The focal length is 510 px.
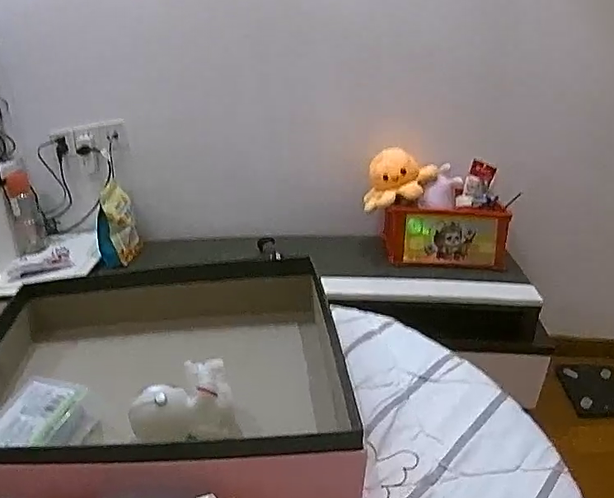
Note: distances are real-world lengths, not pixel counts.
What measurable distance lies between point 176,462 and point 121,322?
0.790 feet

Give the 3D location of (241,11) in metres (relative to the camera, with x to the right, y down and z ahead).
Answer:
(-0.143, -0.664, 1.290)

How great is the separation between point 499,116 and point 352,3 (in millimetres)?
503

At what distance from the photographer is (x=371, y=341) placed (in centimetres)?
42.7

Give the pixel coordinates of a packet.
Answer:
(38, 411)

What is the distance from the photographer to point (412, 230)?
1.29m

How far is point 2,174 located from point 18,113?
214 mm

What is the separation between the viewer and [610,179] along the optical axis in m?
1.42

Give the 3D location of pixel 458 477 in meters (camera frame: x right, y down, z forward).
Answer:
(0.100, 0.135, 0.286)

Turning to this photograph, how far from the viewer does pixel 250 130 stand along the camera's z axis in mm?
1415

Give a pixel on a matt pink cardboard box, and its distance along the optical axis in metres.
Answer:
(145,481), 0.244 metres

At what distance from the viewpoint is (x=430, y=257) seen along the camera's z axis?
51.65 inches

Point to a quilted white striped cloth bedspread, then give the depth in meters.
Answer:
[417,473], 0.291 meters

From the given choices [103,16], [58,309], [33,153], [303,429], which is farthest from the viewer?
[33,153]

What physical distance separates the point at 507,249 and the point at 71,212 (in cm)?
135.6

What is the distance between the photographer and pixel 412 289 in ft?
3.93

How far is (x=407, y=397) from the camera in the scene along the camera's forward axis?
359mm

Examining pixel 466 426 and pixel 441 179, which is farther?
pixel 441 179

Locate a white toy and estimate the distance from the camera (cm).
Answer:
[190, 403], 29.2 cm

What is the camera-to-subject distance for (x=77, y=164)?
56.01 inches

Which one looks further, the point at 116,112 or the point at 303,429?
the point at 116,112
